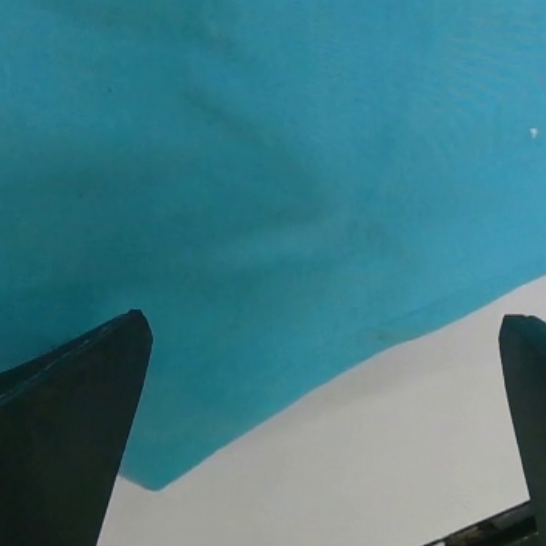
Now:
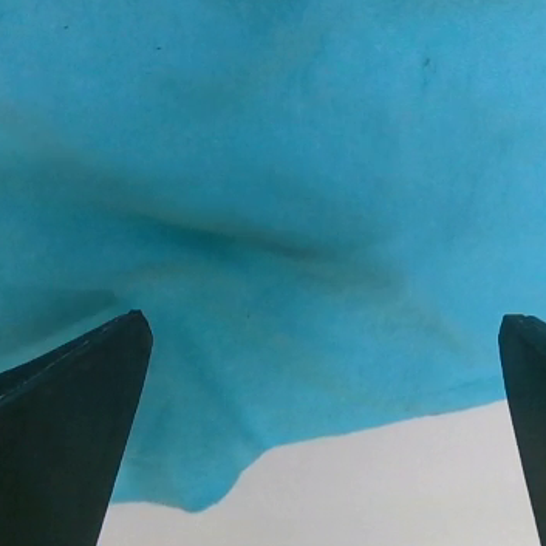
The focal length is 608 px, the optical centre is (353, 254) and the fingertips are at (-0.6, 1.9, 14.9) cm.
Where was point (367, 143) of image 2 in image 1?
[288, 58]
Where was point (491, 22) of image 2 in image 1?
out of view
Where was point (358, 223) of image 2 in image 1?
[293, 150]
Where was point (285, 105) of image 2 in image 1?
[198, 25]
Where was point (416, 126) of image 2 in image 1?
[333, 33]
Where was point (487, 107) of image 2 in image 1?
[401, 3]
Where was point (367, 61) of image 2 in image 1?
out of view
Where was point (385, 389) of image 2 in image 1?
[354, 321]
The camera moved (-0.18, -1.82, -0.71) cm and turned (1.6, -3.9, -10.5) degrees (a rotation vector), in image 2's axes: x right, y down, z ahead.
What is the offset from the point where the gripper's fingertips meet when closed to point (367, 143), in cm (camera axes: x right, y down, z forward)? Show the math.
Same point in image 1: (288, 58)
Lens distortion: small
Without the rotation = (288, 58) rotated by (-1.6, 3.9, 10.5) degrees = (365, 72)
Parallax in y = 72 - 143 = -71 px
Pixels from centre = 72 - 254 = -182 px
Depth = (focal length * move down - pixels from centre * move ahead) / parallax = (608 * (-1.82) - (-182) * (-0.71)) / (-71) = (-1106.56 - 129.22) / (-71) = -1235.78 / (-71) = 17.4 cm
Right of the camera = (x - centre x) * depth / focal length = (367 - 353) * 17.4 / 608 = 0.4 cm
Down from the camera = (y - centre y) * depth / focal length = (143 - 254) * 17.4 / 608 = -3.2 cm
Offset = (right, down, depth) - fingertips = (0.4, -3.2, 17.4) - (-0.6, 1.9, 14.9) = (1.0, -5.1, 2.5) cm
Between the fingers? no
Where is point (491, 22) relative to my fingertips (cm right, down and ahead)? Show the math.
Same point in image 1: out of view, so can't triangulate
Depth: about 16.7 cm
Right of the camera = (x - centre x) * depth / focal length = (491 - 353) * 16.7 / 608 = 3.8 cm
Down from the camera = (y - centre y) * depth / focal length = (22 - 254) * 16.7 / 608 = -6.4 cm
Offset = (right, down, depth) - fingertips = (3.8, -6.4, 16.7) - (-0.6, 1.9, 14.9) = (4.4, -8.3, 1.8) cm
Between the fingers? no
